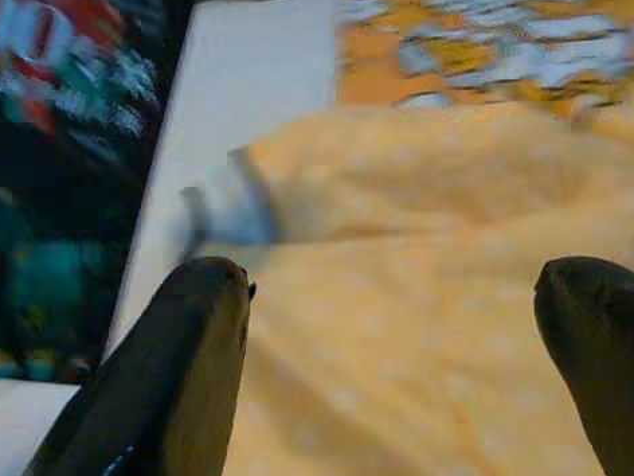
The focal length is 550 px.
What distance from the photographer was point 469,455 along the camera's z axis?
0.627ft

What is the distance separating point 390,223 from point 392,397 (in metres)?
0.10

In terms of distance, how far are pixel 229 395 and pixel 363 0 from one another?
0.81 meters

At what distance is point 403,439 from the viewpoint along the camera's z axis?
0.20 metres

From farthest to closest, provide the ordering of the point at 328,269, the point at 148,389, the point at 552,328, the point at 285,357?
the point at 328,269 → the point at 285,357 → the point at 552,328 → the point at 148,389

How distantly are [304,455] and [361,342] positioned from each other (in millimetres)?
53

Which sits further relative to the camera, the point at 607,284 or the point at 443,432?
the point at 443,432

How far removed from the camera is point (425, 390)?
214mm

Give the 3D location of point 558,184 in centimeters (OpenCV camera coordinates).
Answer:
(13.0, -2.8, 28.7)

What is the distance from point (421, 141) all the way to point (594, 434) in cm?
24.6

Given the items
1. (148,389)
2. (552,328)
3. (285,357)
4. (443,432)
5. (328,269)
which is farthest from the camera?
(328,269)

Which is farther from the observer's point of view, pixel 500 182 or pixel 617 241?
pixel 500 182

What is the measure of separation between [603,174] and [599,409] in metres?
0.24

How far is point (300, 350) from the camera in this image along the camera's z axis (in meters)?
0.24

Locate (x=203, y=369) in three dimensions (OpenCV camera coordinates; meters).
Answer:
(-0.015, 0.017, 0.073)

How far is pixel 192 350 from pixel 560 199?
0.851 ft

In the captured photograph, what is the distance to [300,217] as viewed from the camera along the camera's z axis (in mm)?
304

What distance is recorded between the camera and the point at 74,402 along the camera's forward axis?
0.07 metres

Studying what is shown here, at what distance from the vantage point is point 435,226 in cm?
28.6

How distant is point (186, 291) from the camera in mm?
84

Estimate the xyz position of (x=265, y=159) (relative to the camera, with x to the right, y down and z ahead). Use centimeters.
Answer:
(-3.0, -4.6, 32.6)

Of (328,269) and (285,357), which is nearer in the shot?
(285,357)

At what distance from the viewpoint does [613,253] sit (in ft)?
0.77
